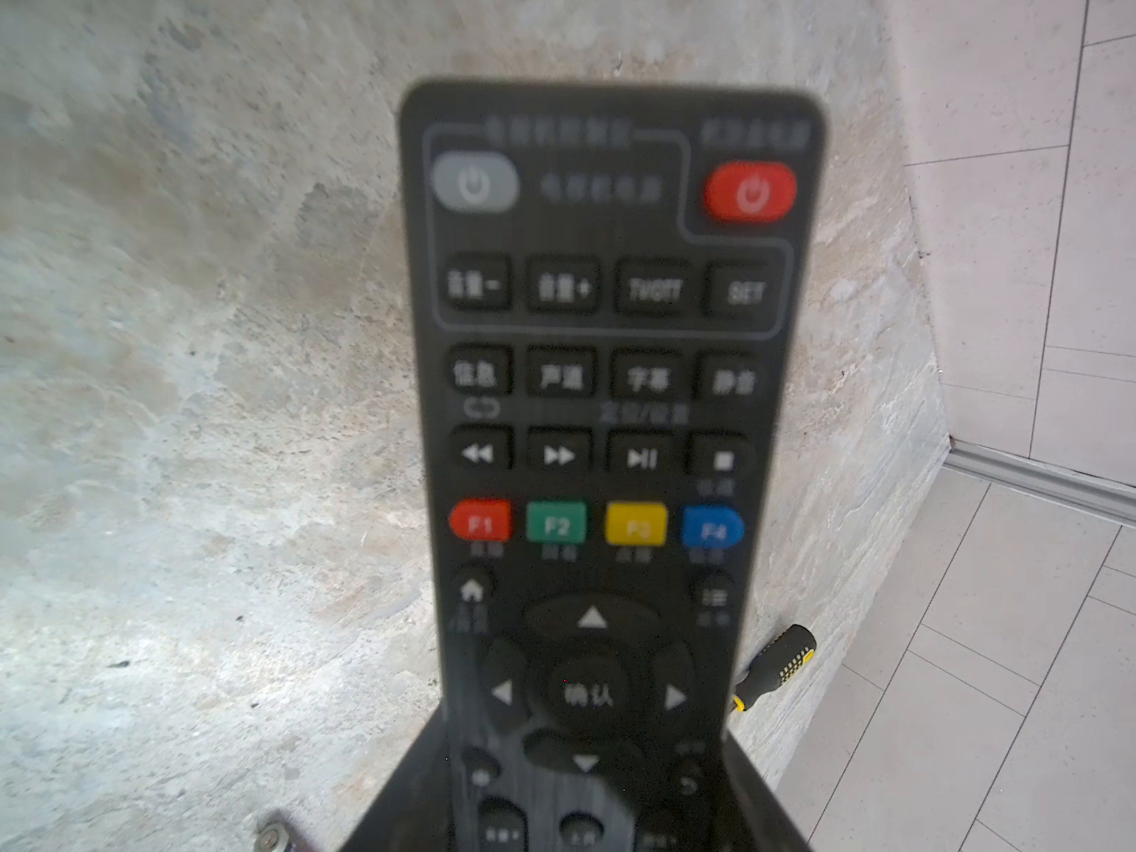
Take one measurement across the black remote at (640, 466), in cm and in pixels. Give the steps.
True span: about 4.3 cm
Opposite edges: (426, 466), (767, 466)
Span in pixels = 767 - 426 = 341 px
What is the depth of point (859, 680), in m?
0.657
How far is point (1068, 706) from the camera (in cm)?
53.4
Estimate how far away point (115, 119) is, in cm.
10.0
